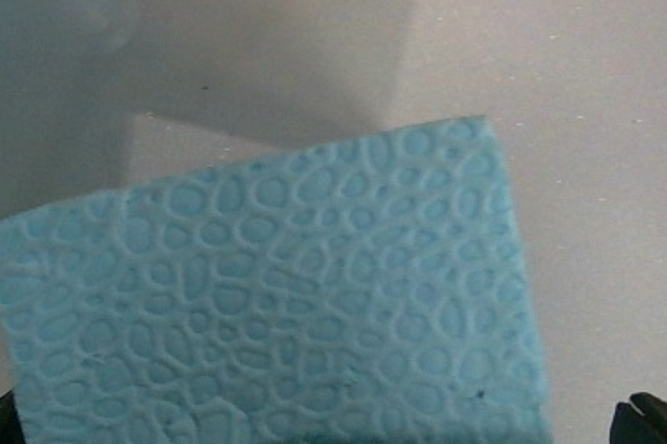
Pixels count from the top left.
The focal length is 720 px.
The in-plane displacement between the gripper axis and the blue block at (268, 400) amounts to 8 mm to the left and 18 mm up.
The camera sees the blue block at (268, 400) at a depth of 77 mm.
